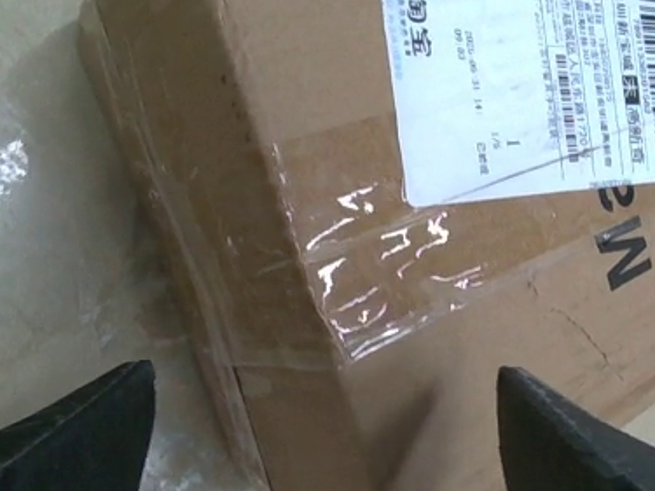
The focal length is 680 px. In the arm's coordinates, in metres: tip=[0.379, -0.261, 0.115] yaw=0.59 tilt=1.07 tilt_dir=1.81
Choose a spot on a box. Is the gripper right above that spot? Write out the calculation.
Box: pixel (358, 315)
Going straight down, the gripper lands at: (295, 378)
Gap right in the image ≈ 0.007 m
Gap up in the image ≈ 0.014 m
Image right, in the arm's axes = (cos(yaw), sin(yaw)) = (cos(0.59), sin(0.59)) = (0.831, 0.556)
Image up, in the arm's axes = (-sin(yaw), cos(yaw)) = (-0.556, 0.831)
Move = gap right × image right + gap up × image up = 0.007 × (0.831, 0.556) + 0.014 × (-0.556, 0.831) = (-0.002, 0.016) m
New position = tip + move = (0.379, -0.261) + (-0.002, 0.016) = (0.377, -0.245) m
Length of the move = √((-0.002)² + 0.016²) = 0.016 m
Lined up (within 0.02 m)? 0.016 < 0.02, so yes
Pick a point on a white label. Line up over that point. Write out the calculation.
White label: pixel (549, 48)
Going straight down, the gripper lands at: (295, 378)
Gap right in the image ≈ 0.066 m
Gap up in the image ≈ 0.091 m
Image right, in the arm's axes = (cos(yaw), sin(yaw)) = (cos(0.59), sin(0.59)) = (0.831, 0.556)
Image up, in the arm's axes = (-sin(yaw), cos(yaw)) = (-0.556, 0.831)
Move = gap right × image right + gap up × image up = 0.066 × (0.831, 0.556) + 0.091 × (-0.556, 0.831) = (0.004, 0.112) m
New position = tip + move = (0.379, -0.261) + (0.004, 0.112) = (0.383, -0.149) m
Length of the move = √(0.004² + 0.112²) = 0.112 m
Lined up before moving (within 0.02 m)? 0.112 ≥ 0.02, so no
